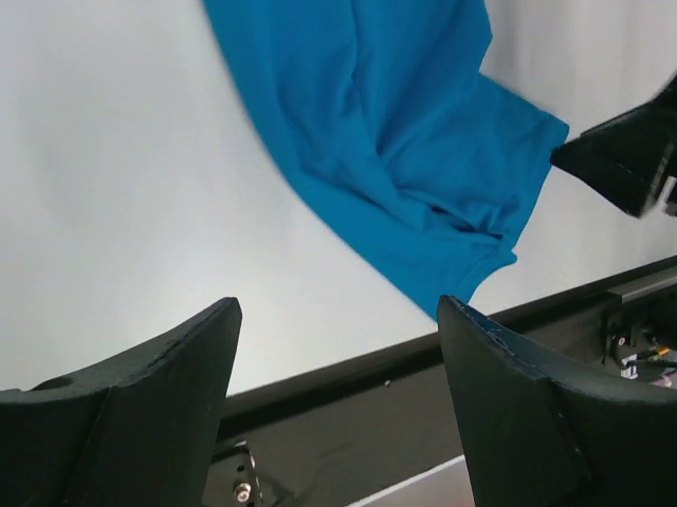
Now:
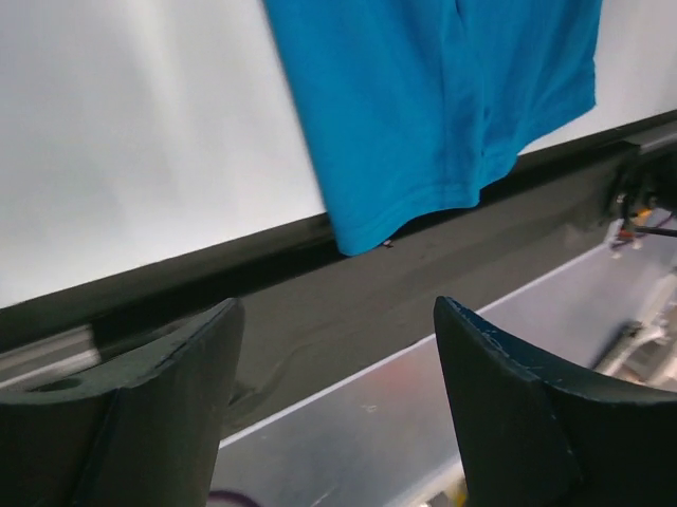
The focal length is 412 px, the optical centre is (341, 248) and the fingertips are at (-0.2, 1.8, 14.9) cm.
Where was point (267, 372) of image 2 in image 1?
[302, 481]
